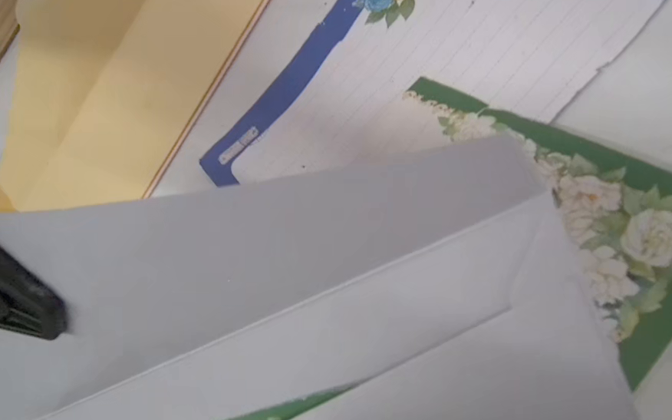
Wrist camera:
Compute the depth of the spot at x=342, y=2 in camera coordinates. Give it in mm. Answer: Its depth is about 267 millimetres.
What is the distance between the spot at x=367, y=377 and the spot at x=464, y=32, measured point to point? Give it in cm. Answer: It comes to 15.8 centimetres.
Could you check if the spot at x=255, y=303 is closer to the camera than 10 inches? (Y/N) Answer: Y
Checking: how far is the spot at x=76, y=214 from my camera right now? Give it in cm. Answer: It's about 11.6 centimetres away.
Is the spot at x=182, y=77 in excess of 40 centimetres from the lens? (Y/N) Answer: N
